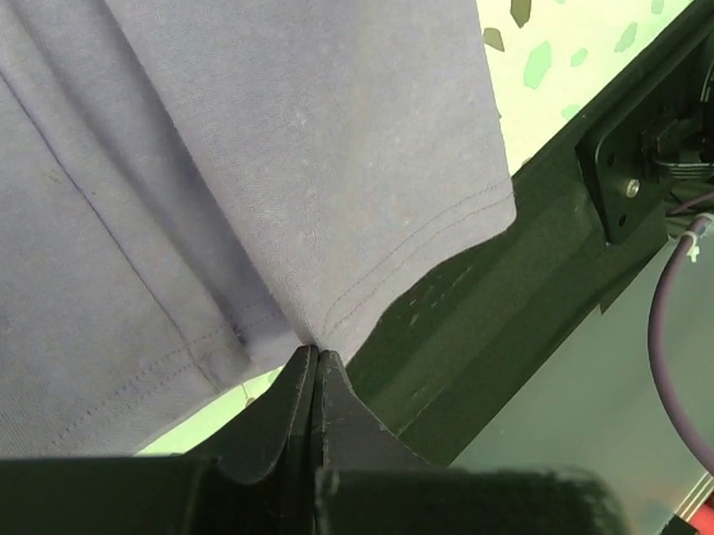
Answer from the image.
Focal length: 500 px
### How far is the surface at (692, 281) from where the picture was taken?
approx. 0.353 m

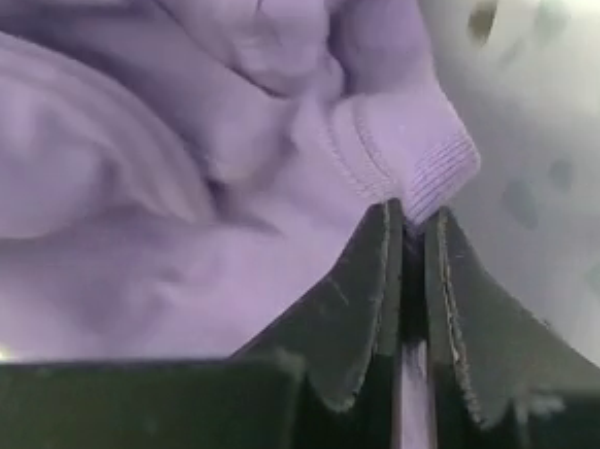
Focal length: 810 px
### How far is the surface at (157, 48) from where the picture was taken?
approx. 0.223 m

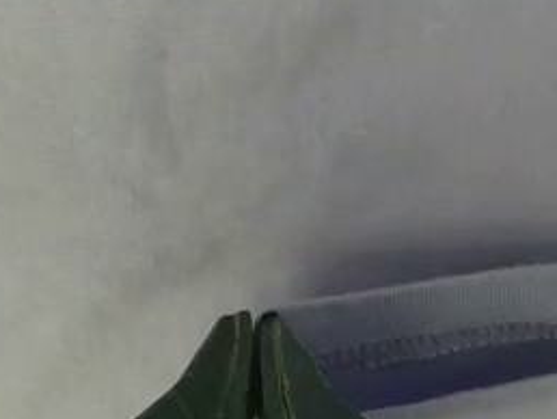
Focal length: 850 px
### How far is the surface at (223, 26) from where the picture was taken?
approx. 0.148 m

